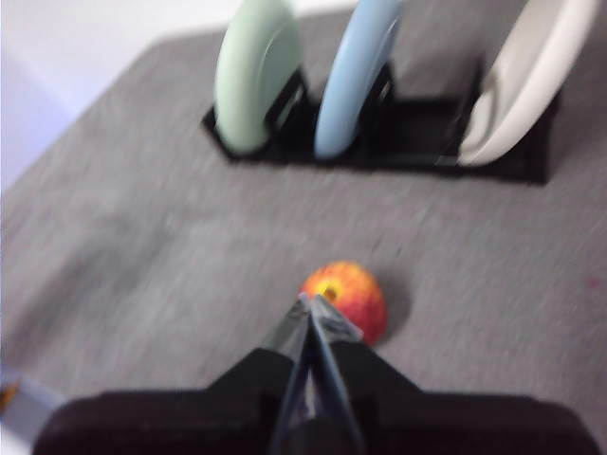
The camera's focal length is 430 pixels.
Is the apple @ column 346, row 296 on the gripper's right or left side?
Right

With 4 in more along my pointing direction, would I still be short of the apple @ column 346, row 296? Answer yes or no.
Yes

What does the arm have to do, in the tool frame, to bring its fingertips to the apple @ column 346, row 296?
Right: 1.1 in, down: 4.0 in, forward: 7.1 in

